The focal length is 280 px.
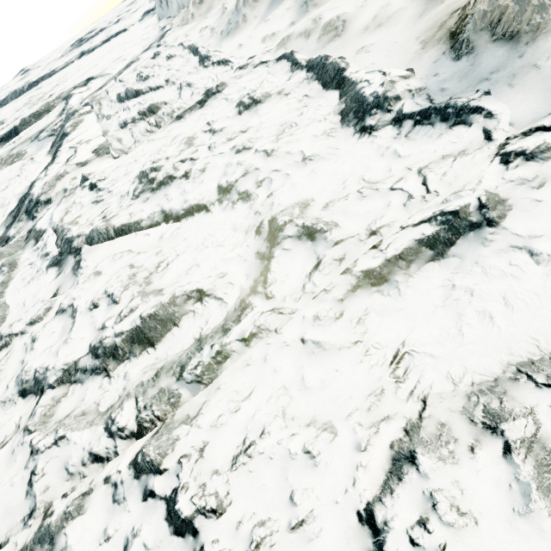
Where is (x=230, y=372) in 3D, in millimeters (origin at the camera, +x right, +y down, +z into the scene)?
(-462, 990, 2816)

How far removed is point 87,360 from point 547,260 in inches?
196

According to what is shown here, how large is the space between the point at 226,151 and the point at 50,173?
19.1 ft

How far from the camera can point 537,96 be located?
310cm

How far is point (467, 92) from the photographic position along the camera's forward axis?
355 centimetres

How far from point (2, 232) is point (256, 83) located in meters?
7.44

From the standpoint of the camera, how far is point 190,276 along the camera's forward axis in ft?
11.9

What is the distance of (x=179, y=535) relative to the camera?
6.97 ft

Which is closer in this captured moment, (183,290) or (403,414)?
(403,414)

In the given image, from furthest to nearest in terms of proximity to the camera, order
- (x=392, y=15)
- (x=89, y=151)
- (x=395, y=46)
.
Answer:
(x=89, y=151) > (x=392, y=15) > (x=395, y=46)

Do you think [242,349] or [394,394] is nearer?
[394,394]

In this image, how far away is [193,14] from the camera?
11.3 m

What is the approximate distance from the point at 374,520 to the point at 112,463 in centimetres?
250

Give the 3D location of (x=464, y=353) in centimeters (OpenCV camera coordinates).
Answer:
(151, 62, 220)

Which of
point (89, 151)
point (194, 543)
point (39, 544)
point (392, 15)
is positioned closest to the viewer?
point (194, 543)

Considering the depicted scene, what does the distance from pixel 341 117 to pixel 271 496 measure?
488 centimetres

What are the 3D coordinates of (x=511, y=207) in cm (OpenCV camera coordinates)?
(220, -63, 256)

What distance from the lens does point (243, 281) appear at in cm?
337

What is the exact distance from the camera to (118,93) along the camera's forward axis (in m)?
9.37

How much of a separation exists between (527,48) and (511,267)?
2953 mm

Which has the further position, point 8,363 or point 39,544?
point 8,363

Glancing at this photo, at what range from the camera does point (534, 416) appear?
177 cm

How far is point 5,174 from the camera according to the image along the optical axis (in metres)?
9.84
